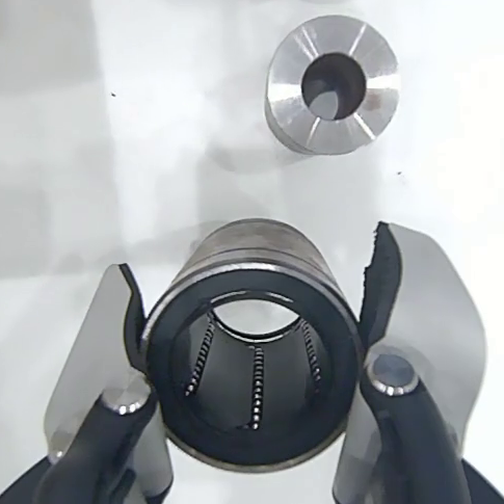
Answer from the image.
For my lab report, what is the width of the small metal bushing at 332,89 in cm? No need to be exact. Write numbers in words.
Four centimetres

